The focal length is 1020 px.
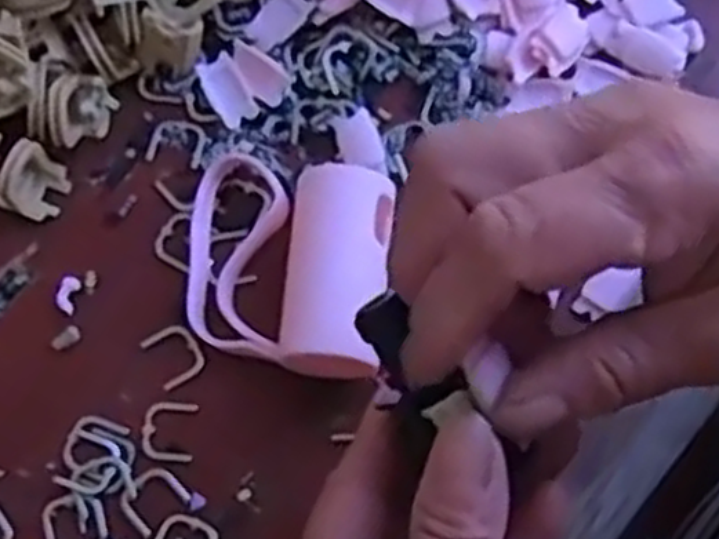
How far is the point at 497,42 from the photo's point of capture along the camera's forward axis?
358mm

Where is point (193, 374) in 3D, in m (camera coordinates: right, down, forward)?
(-0.054, 0.034, 0.329)

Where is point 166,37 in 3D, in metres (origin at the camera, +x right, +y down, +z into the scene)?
(-0.064, -0.076, 0.348)

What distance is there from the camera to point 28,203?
13.54 inches

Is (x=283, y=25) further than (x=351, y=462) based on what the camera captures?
Yes

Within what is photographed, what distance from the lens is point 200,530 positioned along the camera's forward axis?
31.3 cm

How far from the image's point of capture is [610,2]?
36.4 centimetres

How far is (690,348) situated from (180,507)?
0.565 ft

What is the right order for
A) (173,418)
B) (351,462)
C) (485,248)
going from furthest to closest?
(173,418), (351,462), (485,248)

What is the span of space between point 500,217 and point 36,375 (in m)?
0.19

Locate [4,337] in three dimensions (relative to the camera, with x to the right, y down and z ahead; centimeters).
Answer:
(-11.6, 2.2, 33.5)

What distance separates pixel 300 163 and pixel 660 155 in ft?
0.58

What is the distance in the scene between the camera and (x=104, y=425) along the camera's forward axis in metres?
0.32

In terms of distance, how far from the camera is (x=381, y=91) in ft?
1.18

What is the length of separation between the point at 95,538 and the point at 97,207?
0.362 ft

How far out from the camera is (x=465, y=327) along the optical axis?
0.20 m

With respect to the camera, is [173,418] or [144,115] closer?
[173,418]

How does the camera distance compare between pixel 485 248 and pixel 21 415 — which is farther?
pixel 21 415

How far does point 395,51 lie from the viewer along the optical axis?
36.0 centimetres

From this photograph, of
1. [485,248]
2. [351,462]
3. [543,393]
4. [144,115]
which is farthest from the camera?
[144,115]

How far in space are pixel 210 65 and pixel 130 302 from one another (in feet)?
0.28

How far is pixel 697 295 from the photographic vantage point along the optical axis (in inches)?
8.28

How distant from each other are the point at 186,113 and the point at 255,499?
0.14m
